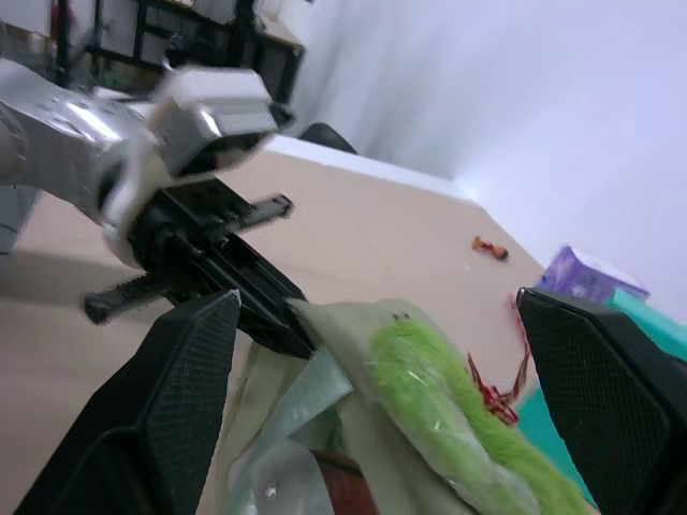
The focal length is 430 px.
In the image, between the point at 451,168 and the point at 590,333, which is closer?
the point at 590,333

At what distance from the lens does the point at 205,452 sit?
7.8 centimetres

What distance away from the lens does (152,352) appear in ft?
0.229

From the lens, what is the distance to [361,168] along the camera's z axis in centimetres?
83.0

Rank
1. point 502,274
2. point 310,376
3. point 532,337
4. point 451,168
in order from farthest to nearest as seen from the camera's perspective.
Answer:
point 451,168 → point 502,274 → point 310,376 → point 532,337

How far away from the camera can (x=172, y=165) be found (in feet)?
0.571

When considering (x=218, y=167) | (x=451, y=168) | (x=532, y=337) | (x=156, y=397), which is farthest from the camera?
(x=451, y=168)

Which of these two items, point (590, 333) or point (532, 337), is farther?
point (532, 337)

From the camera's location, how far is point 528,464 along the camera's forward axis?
122 mm

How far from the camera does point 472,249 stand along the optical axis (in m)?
0.707

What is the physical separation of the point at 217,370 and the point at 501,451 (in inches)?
3.41

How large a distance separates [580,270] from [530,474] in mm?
446

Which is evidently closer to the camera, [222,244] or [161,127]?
[161,127]

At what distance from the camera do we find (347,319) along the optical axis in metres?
0.152

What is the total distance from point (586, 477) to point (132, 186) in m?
0.193

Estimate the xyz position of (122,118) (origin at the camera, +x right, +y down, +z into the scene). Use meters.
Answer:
(-0.115, -0.073, 0.221)

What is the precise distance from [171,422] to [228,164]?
0.486 feet

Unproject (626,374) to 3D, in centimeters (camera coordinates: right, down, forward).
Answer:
(4.4, 1.8, 6.5)

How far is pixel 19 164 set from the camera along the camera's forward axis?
22.2 cm

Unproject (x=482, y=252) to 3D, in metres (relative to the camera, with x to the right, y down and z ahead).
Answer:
(0.235, -0.008, 0.711)

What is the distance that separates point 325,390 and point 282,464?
37mm

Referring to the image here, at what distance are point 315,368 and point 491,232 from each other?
720 millimetres

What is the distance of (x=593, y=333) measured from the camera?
0.240 ft
